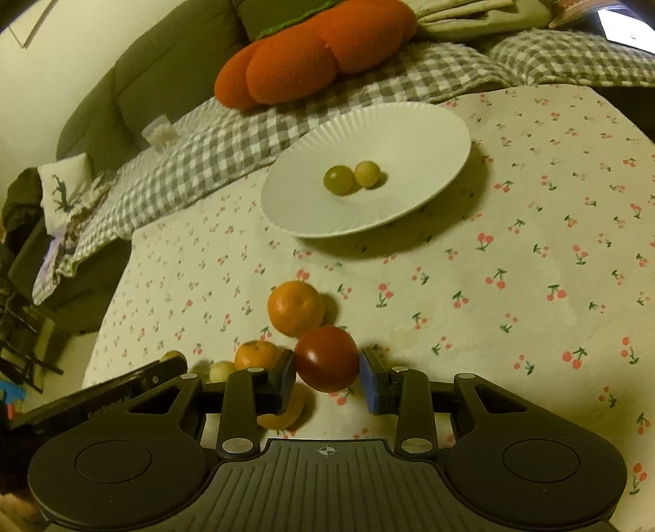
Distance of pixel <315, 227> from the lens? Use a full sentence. Pixel <315, 227> has a depth from the camera of 24.4 centimetres.
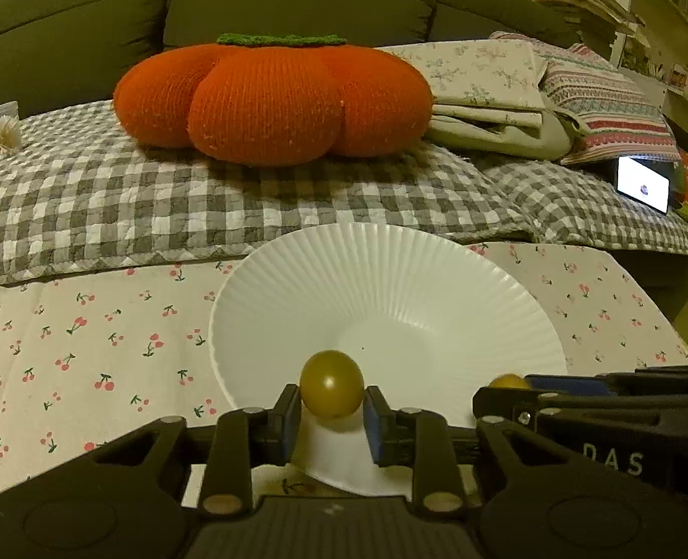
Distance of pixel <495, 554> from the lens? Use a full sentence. Pixel <495, 554> has a depth from the camera of 4.2 centimetres.
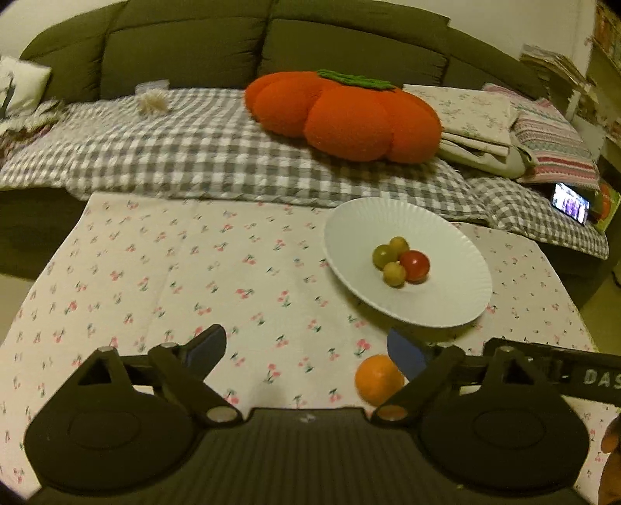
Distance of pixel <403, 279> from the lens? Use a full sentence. Pixel <403, 279> has a depth from the camera of 30.6 centimetres.
